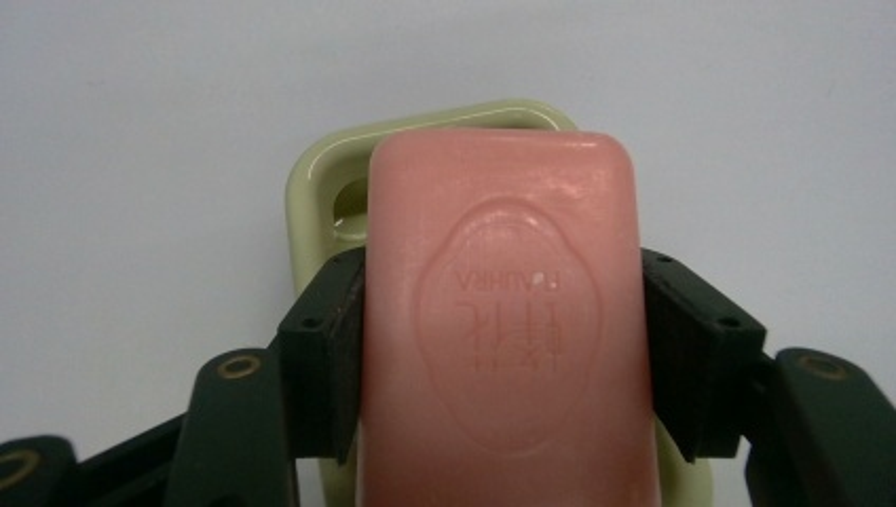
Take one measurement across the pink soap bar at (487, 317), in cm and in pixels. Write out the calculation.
Real span ~ 4.8 cm
Endpoints: (366, 317), (643, 317)
Span in the image = 643 - 366 = 277 px
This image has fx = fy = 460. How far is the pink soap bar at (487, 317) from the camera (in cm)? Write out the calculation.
Depth = focal length * real span / span in the image = 460 * 4.8 / 277 = 8.0 cm
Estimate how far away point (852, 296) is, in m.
0.15
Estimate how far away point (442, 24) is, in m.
0.18
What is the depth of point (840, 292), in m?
0.15
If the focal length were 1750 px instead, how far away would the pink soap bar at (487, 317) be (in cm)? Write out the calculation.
Depth = focal length * real span / span in the image = 1750 * 4.8 / 277 = 30.3 cm
